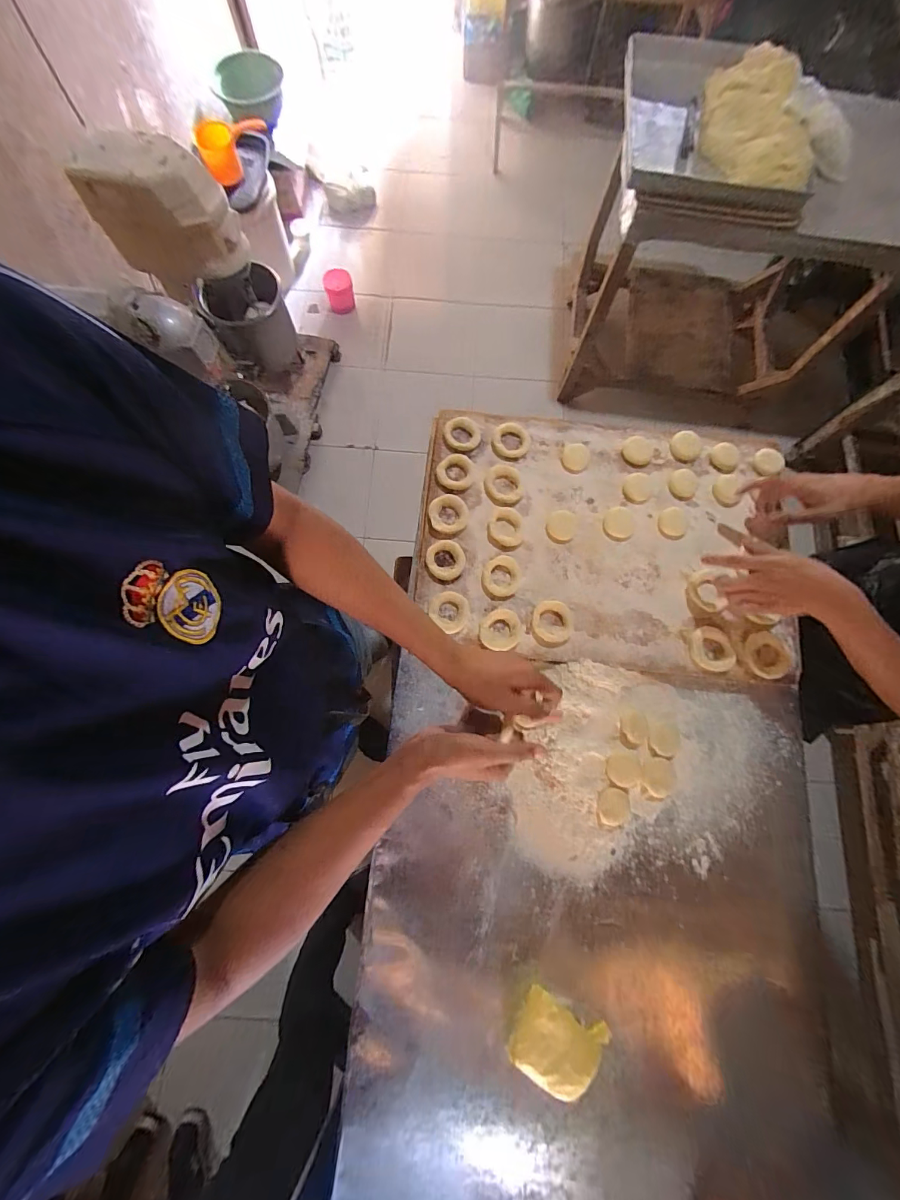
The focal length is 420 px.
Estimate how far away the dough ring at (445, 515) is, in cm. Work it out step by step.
Endpoints: (447, 493), (447, 537)
Actual size ≈ 7.2 cm
Apparent size = 537 - 493 = 44 px
Distance = focal length · actual size / apparent size = 420 · 7.2 / 44 = 68.7 cm
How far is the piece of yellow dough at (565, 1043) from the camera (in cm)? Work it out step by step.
Endpoints: (512, 1021), (598, 1071)
Actual size ≈ 12.9 cm
Apparent size = √((598 - 512)² + (1071 - 1021)²) = 99 px
Distance = focal length · actual size / apparent size = 420 · 12.9 / 99 = 54.7 cm
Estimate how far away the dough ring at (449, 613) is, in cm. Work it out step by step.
Endpoints: (451, 590), (451, 635)
Actual size ≈ 7.1 cm
Apparent size = 635 - 590 = 45 px
Distance = focal length · actual size / apparent size = 420 · 7.1 / 45 = 66.3 cm
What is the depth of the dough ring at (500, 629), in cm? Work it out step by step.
Endpoints: (478, 630), (522, 630)
Actual size ≈ 6.8 cm
Apparent size = 522 - 478 = 44 px
Distance = focal length · actual size / apparent size = 420 · 6.8 / 44 = 64.9 cm
